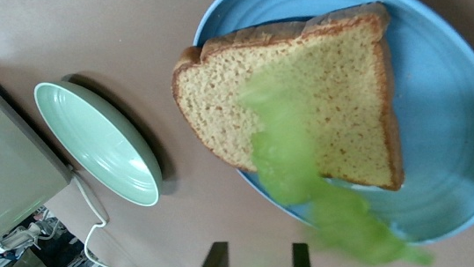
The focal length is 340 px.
If this photo were flipped vertically, which side would the plate at <94, 131> be on, left or right?
left
Which vertical edge of the frame is the closest one to the plate at <94, 131>, right or left?
left
